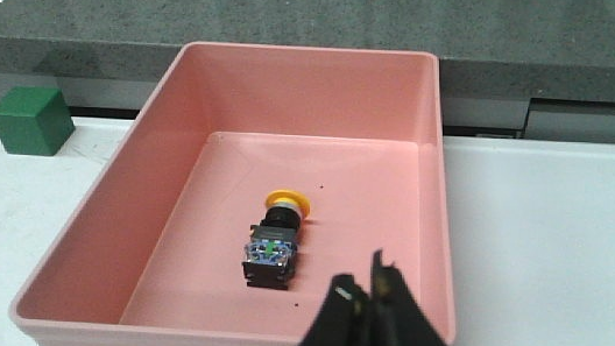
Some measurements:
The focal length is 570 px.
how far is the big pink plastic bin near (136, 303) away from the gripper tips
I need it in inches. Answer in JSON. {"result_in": 14.3}
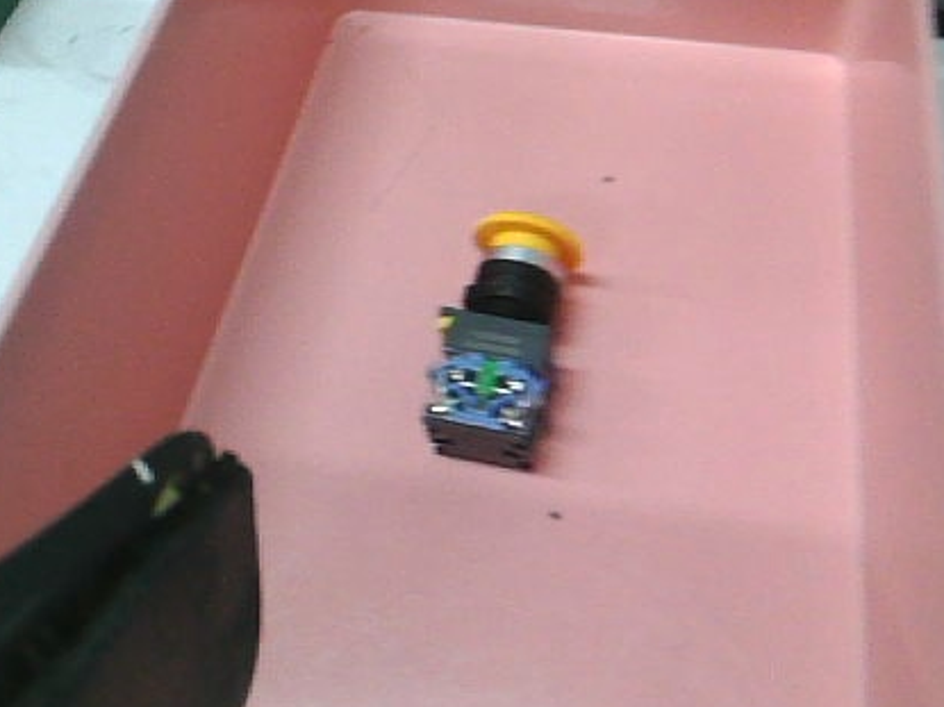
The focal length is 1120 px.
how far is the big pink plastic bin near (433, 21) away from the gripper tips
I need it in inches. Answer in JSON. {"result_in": 15.2}
